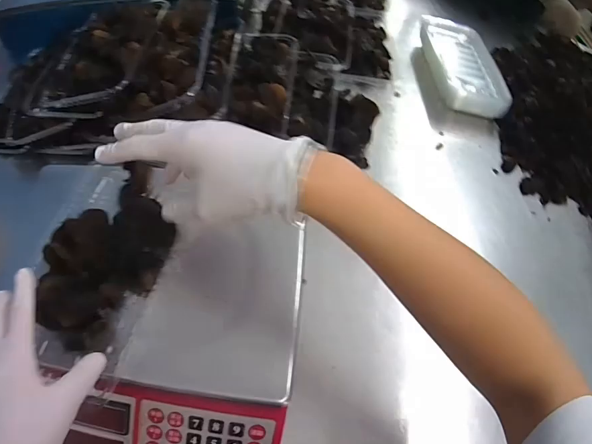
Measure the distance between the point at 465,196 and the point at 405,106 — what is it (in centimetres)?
18.6

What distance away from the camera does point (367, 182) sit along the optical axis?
0.830 feet

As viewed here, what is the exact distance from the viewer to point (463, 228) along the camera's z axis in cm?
52.6

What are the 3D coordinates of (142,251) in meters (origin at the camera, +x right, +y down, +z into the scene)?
(-0.138, 0.026, 0.352)

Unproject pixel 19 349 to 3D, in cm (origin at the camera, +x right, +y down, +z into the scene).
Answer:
(-17.9, 8.2, 21.6)

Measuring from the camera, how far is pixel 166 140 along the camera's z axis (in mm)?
266

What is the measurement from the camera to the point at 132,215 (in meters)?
0.366

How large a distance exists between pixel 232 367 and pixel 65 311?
0.142 metres

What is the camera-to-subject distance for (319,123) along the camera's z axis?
1.763 ft

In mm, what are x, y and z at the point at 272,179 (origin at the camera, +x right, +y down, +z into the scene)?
(-14, -26, 252)

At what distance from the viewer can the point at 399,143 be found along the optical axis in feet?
1.976

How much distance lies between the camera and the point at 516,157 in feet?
2.049

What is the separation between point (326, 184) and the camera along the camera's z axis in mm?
246

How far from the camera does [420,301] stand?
0.254 meters

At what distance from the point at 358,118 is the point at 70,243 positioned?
0.420 m
